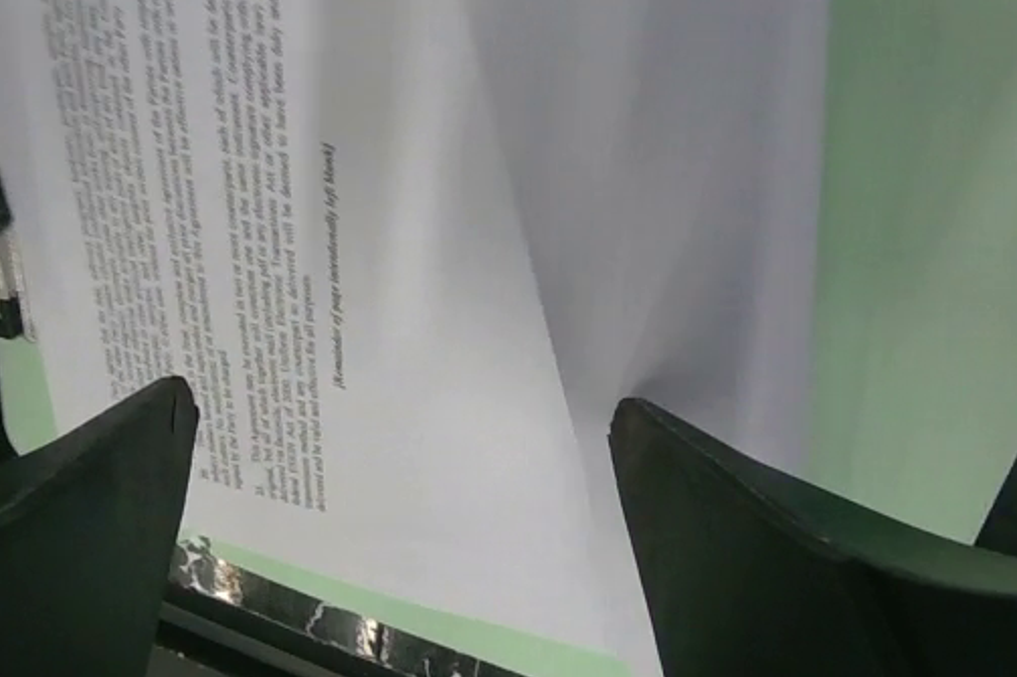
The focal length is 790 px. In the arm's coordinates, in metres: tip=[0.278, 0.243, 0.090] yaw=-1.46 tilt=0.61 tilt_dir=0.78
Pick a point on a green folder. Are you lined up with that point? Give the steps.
Green folder: pixel (929, 350)
Spot straight below the gripper: (508, 283)
Offset right in the image ≈ 0.099 m
Offset up in the image ≈ -0.004 m
Image right, in the arm's axes = (cos(yaw), sin(yaw)) = (cos(-1.46), sin(-1.46)) = (0.111, -0.994)
Image up, in the arm's axes = (-sin(yaw), cos(yaw)) = (0.994, 0.111)
Move = offset right · image right + offset up · image up = 0.099 · (0.111, -0.994) + (-0.004) · (0.994, 0.111) = (0.007, -0.099) m
Goal = tip + move = (0.278, 0.243) + (0.007, -0.099) = (0.285, 0.144) m
Length of the move = √(0.007² + (-0.099)²) = 0.099 m
Lined up (within 0.02 m)? 0.099 ≥ 0.02, so no
